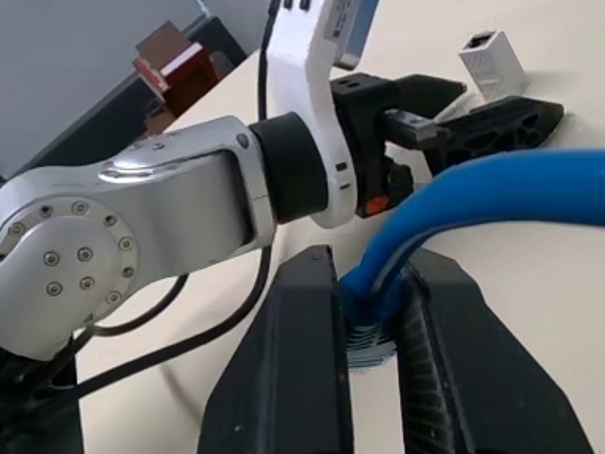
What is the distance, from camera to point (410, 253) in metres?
0.073

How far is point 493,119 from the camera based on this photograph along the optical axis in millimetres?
268

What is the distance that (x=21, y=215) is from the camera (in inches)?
8.59

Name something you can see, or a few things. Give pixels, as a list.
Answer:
- cable (590,183)

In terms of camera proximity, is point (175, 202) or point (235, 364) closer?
point (235, 364)

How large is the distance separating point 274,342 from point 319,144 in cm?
19.1

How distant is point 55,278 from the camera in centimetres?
22.7

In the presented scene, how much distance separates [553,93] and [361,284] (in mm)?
256

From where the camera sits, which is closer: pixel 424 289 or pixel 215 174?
pixel 424 289

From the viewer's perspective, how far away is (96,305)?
0.239 m

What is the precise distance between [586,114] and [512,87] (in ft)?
0.158

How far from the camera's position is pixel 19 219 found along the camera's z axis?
0.218 metres

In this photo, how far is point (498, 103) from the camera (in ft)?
0.892

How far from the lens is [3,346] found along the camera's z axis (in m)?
0.231

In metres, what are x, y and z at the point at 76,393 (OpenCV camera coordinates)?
(-0.102, 0.075, 0.280)

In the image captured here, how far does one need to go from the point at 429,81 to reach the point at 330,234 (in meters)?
0.096

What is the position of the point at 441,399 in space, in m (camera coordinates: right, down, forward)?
(0.014, 0.018, 0.065)
